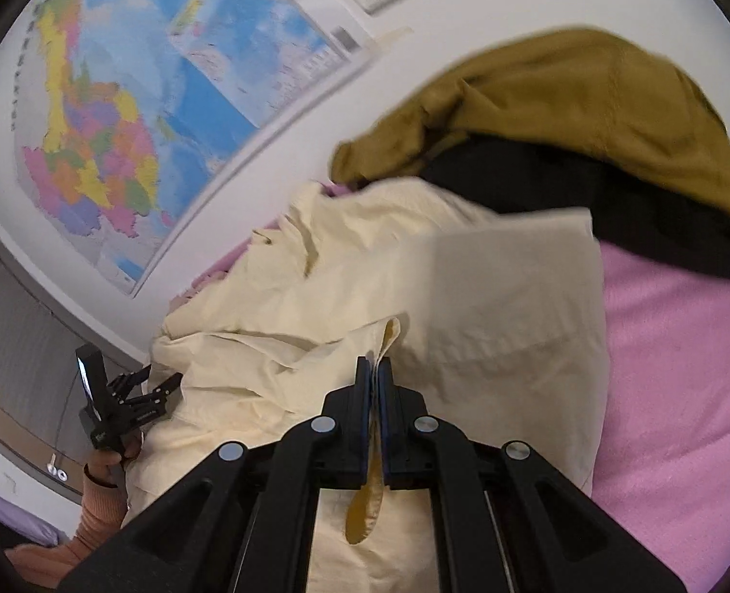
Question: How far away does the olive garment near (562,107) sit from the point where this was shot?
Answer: 101 mm

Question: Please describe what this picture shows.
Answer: A black two-jawed gripper pinches a fold of cream fabric lying on a pink surface, with olive and black cloth behind it, a colourful map on the wall, and a person's hand holding another black gripper device at the left.

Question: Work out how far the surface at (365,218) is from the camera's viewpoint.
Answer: 217 mm

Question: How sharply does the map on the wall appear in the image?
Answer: The map appears somewhat soft, and its lettering is not clearly legible.

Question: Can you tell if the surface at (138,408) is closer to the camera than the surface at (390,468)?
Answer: no

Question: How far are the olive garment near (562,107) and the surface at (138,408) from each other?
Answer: 450 mm

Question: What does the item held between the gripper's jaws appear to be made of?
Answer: It appears to be made of woven fabric.

